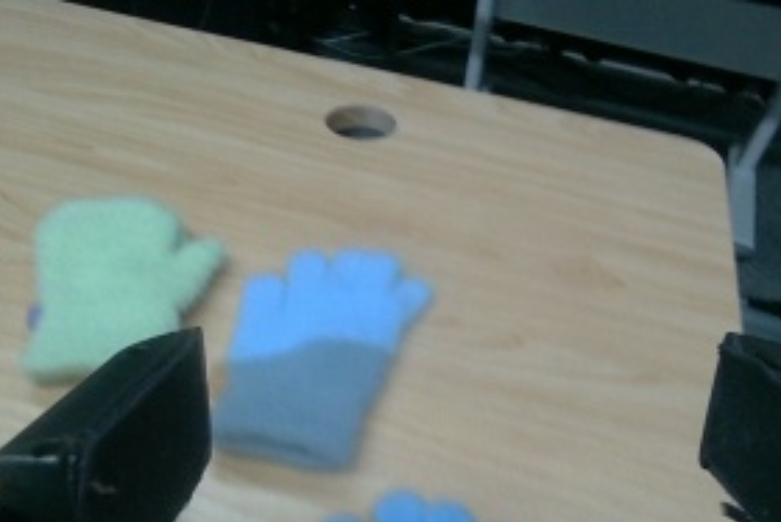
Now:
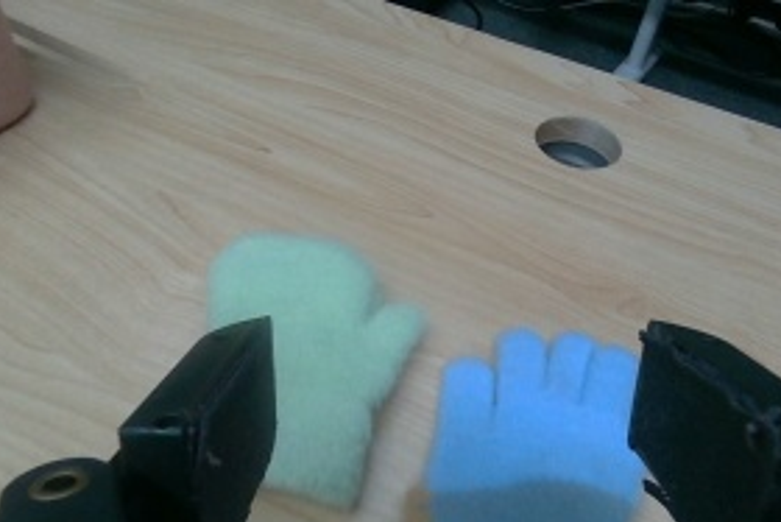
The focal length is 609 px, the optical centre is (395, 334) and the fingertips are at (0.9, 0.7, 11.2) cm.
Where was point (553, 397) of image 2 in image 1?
[331, 290]
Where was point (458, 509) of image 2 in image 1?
[251, 368]
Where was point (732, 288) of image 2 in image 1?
[478, 210]
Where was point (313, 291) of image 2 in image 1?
[127, 233]
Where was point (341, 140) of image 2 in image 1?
[158, 136]
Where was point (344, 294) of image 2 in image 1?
[154, 233]
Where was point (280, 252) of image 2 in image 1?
[97, 209]
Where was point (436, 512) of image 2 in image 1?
[232, 372]
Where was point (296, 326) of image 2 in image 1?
[111, 258]
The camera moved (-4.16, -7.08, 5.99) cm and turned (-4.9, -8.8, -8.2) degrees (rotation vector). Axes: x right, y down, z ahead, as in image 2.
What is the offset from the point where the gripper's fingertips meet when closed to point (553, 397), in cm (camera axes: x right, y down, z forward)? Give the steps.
Same point in image 1: (331, 290)
Lens distortion: small
Corrected for the turn = (331, 290) rotated by (4.9, 8.8, 8.2) degrees = (435, 235)
Disparity in y = 235 - 397 = -162 px
Pixels from centre = 235 - 334 = -99 px
Depth = (focal length * move down - pixels from centre * move ahead) / disparity = (609 * (-7.08) - (-99) * 5.99) / (-162) = (-4311.72 - (-593.01)) / (-162) = -3718.71 / (-162) = 23.0 cm
Right of the camera = (x - centre x) * depth / focal length = (553 - 395) * 23.0 / 609 = 6.0 cm
Down from the camera = (y - centre y) * depth / focal length = (397 - 334) * 23.0 / 609 = 2.4 cm
Offset = (right, down, depth) - fingertips = (6.0, 2.4, 23.0) - (0.9, 0.7, 11.2) = (5.1, 1.7, 11.8) cm
If I closed now, would that point be between the fingertips? no
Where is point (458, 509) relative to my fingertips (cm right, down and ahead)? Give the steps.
Same point in image 1: (251, 368)
Lens distortion: small
Corrected for the turn = (251, 368) rotated by (4.9, 8.8, 8.2) degrees = (347, 302)
Disparity in y = 302 - 509 = -207 px
Pixels from centre = 302 - 334 = -32 px
Depth = (focal length * move down - pixels from centre * move ahead) / disparity = (609 * (-7.08) - (-32) * 5.99) / (-207) = (-4311.72 - (-191.68)) / (-207) = -4120.04 / (-207) = 19.9 cm
Right of the camera = (x - centre x) * depth / focal length = (458 - 395) * 19.9 / 609 = 2.1 cm
Down from the camera = (y - centre y) * depth / focal length = (509 - 334) * 19.9 / 609 = 5.7 cm
Offset = (right, down, depth) - fingertips = (2.1, 5.7, 19.9) - (0.9, 0.7, 11.2) = (1.2, 5.0, 8.7) cm
If I closed now, would that point be between the fingertips? no
